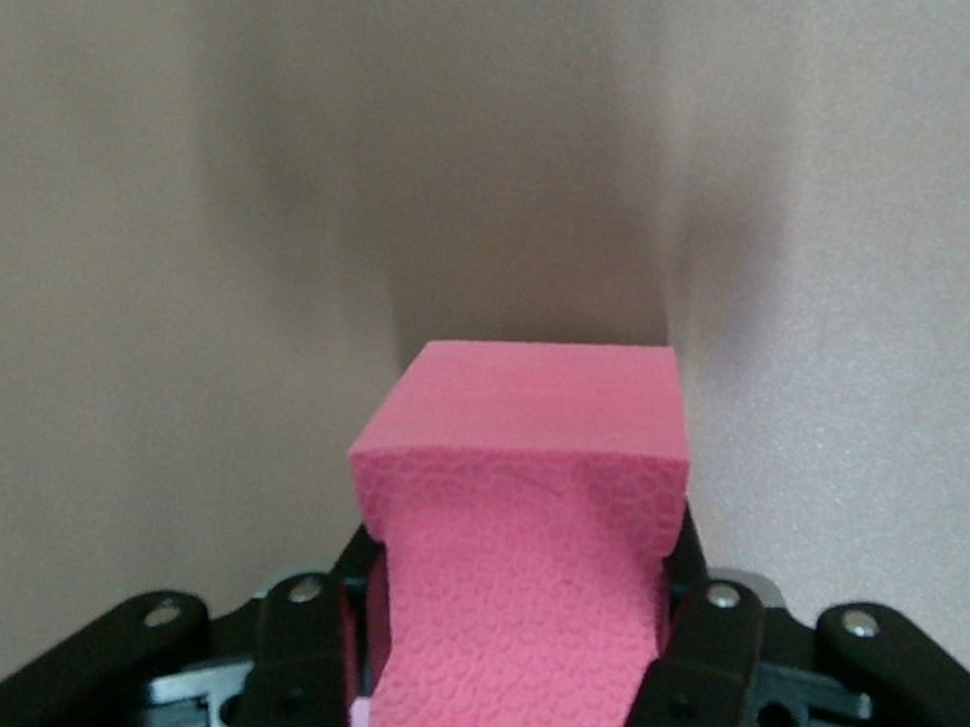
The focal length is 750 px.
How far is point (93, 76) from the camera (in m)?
0.20
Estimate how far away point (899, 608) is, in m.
0.19
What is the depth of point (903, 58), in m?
0.16
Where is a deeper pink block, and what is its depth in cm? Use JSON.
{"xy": [521, 467], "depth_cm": 12.2}
